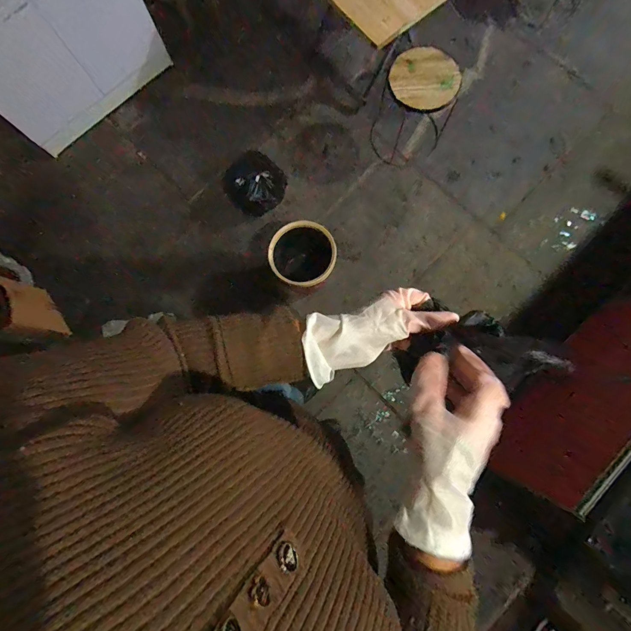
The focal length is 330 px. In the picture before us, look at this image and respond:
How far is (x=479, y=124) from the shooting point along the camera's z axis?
1.76 m

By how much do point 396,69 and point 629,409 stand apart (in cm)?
150.4

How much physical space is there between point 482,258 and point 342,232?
0.65 m

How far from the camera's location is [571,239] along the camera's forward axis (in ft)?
4.78

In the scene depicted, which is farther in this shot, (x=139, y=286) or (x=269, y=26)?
(x=269, y=26)

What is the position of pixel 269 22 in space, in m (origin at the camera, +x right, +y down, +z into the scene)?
(-0.228, -1.463, 1.661)

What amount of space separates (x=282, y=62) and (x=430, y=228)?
1.08 metres

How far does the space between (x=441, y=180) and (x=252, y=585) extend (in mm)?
1730

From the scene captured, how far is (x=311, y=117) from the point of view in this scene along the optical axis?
1.62 metres

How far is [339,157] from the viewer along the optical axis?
1611 millimetres

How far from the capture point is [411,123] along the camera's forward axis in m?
1.52

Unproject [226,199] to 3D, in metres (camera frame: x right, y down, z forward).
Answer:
(-0.385, -0.501, 1.435)

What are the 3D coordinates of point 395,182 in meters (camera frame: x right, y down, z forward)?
(0.387, -0.641, 1.604)

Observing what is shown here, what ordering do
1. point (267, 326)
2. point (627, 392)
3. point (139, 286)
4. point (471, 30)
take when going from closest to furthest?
point (267, 326) → point (627, 392) → point (139, 286) → point (471, 30)

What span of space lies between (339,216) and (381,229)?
21.8 centimetres

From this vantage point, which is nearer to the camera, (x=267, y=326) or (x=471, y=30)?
(x=267, y=326)

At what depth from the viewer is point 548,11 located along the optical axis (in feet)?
5.13

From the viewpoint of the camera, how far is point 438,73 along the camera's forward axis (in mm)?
1292

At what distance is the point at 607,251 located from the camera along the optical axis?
1.57 m

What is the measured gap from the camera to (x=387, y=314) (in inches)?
15.49

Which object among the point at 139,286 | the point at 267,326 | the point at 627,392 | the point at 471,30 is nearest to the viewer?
the point at 267,326

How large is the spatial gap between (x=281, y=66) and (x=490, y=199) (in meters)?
1.19

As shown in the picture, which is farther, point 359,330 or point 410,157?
point 410,157
